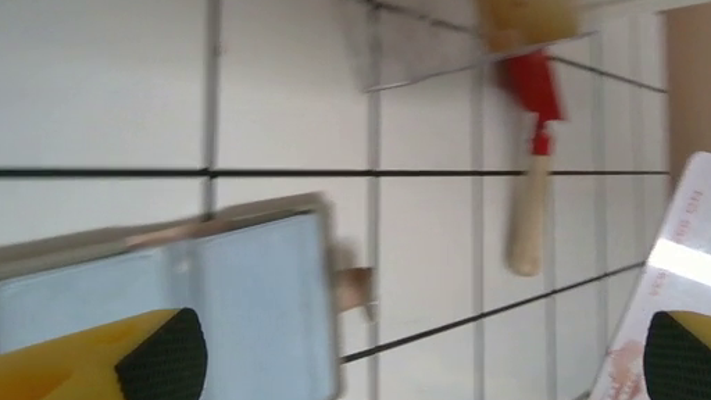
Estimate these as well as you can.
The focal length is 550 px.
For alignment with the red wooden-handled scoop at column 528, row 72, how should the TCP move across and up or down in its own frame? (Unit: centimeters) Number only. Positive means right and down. [8, 7]
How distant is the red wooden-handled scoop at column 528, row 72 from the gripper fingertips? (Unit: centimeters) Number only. 33
